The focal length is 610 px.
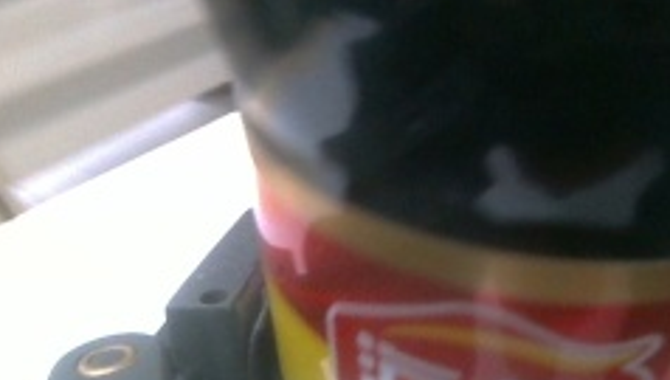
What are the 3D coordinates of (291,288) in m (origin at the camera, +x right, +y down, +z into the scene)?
(-0.004, 0.010, 0.064)

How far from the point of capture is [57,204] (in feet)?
1.169

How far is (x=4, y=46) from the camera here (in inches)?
51.01

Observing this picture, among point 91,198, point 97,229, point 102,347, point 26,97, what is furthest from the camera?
point 26,97

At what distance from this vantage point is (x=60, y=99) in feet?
4.584

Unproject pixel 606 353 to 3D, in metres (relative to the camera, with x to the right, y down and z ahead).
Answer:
(0.024, 0.014, 0.050)

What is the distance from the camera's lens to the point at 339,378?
64 millimetres

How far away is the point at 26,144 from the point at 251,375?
4.775 ft

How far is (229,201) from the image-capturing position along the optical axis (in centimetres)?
30.5

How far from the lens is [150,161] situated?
38.7 centimetres

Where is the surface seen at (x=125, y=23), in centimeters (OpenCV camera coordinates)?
(-44.4, -36.0, 142.2)

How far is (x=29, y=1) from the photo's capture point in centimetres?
129.3

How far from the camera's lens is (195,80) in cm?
158.6

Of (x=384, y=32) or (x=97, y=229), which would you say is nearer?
(x=384, y=32)

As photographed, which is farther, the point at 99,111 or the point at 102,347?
the point at 99,111

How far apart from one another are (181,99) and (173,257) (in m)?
1.368

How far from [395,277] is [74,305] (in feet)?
0.759

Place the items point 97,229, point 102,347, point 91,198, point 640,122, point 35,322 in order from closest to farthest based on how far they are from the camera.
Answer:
point 640,122 < point 102,347 < point 35,322 < point 97,229 < point 91,198

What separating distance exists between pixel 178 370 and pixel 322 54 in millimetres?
47

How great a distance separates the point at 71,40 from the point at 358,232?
1.449m

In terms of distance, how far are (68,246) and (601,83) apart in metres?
0.287

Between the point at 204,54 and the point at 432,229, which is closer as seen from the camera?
the point at 432,229

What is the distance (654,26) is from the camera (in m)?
0.036
